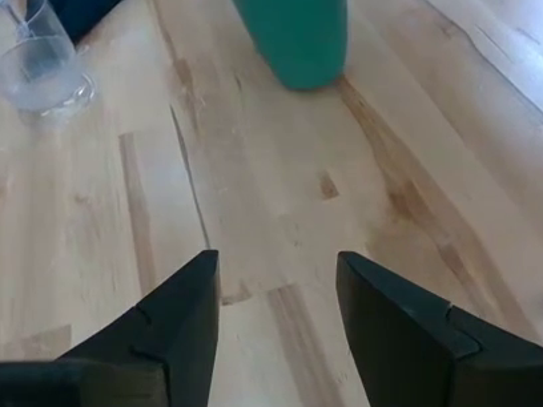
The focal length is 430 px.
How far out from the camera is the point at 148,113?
13.08 inches

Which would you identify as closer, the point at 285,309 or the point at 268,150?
the point at 285,309

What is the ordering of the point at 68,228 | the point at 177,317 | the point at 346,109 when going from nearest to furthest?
the point at 177,317, the point at 68,228, the point at 346,109

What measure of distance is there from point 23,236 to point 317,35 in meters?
0.238

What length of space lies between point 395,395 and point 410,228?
19.0 cm

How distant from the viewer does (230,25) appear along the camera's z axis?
377 mm

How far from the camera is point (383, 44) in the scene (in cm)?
34.2

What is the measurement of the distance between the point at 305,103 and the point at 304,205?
87mm

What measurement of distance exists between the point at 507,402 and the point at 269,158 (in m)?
0.251

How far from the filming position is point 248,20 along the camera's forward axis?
282 mm

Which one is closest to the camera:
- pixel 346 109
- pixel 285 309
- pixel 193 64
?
pixel 285 309

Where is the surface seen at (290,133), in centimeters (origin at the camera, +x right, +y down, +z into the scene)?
(1.3, -4.9, 30.6)

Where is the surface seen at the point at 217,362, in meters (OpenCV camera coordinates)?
(-0.029, 0.086, 0.234)

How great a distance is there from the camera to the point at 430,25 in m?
0.347

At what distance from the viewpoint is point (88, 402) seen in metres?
0.034

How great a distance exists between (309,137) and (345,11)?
0.283 ft

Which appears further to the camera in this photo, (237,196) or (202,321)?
(237,196)

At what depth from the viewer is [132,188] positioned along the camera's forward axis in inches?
11.65

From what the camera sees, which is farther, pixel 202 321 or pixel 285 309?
pixel 285 309

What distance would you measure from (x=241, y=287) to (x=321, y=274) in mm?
47

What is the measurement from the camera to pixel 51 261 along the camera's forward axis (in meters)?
0.272

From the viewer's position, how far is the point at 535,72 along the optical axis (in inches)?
12.17

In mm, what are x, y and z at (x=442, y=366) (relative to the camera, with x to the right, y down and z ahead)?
(25, 24, 66)
